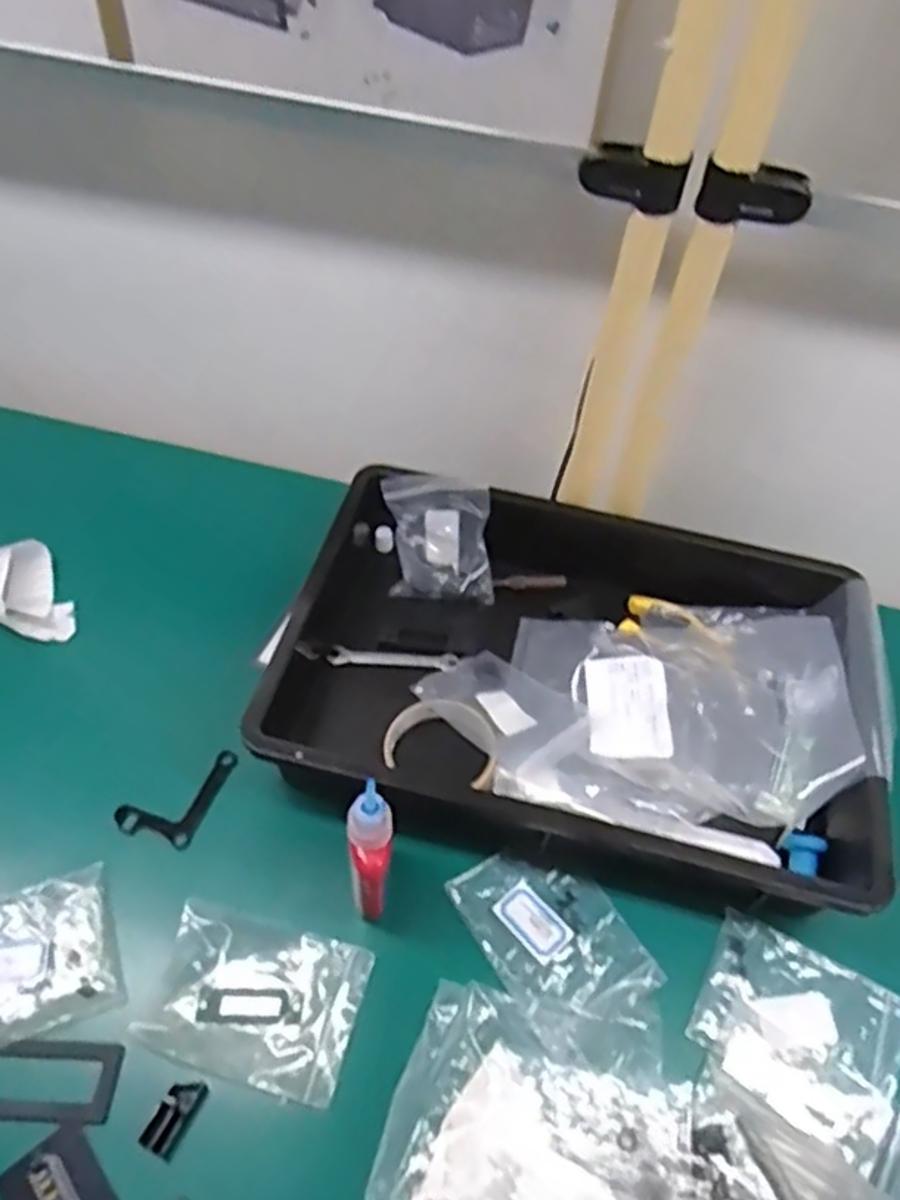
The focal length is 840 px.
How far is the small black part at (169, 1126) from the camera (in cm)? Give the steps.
Edge pixels: (199, 1081), (154, 1155)
True size ≈ 5.1 cm
Size in pixels = sqrt((199 - 154)^2 + (1155 - 1081)^2) = 87 px
Distance = focal length * true size / size in pixels = 840 * 5.1 / 87 = 49.2 cm
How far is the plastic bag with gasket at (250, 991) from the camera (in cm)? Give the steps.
Edge pixels: (162, 974), (352, 1034)
True size ≈ 12.6 cm
Size in pixels = sqrt((352 - 162)^2 + (1034 - 974)^2) = 199 px
Distance = focal length * true size / size in pixels = 840 * 12.6 / 199 = 53.2 cm
